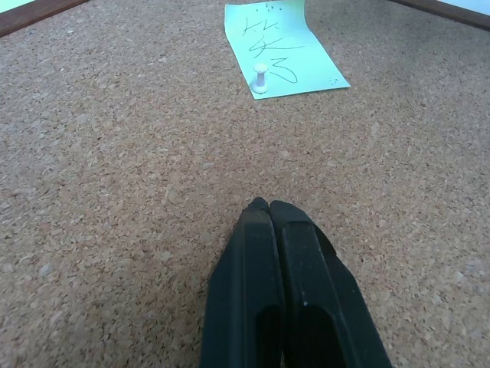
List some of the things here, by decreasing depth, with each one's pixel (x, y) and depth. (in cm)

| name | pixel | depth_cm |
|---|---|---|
| light green sticky note | [276, 34] | 17.7 |
| white push pin | [259, 86] | 14.6 |

